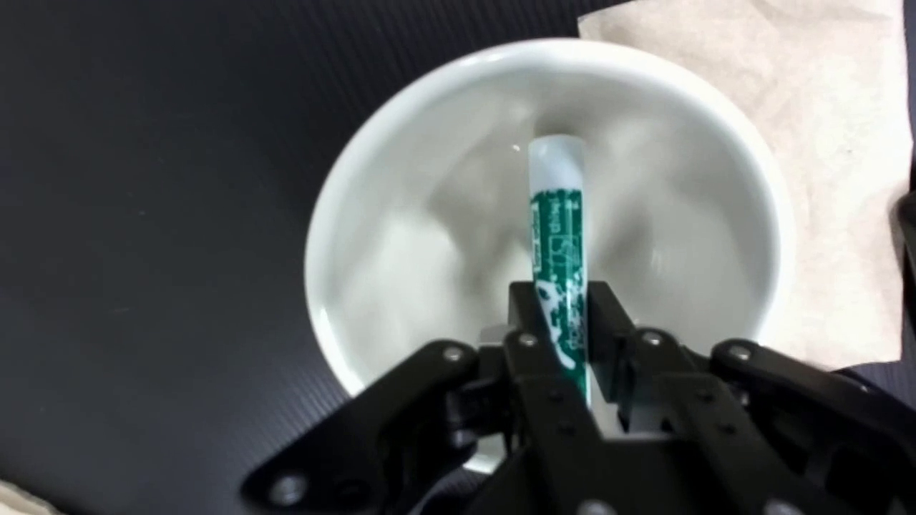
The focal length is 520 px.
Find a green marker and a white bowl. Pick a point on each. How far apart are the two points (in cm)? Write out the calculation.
Green marker: pixel (558, 235), depth ≈ 15.7 cm
White bowl: pixel (401, 271), depth ≈ 17.4 cm
Gap across the image ≈ 5.0 cm
Depth gap = 17.4 − 15.7 = 1.7 cm
Total distance = √(gap across the image² + depth gap²) = √(5.0² + 1.7²) = 5.3 cm
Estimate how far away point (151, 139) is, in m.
0.181
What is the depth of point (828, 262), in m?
0.199
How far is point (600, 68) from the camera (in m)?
0.122
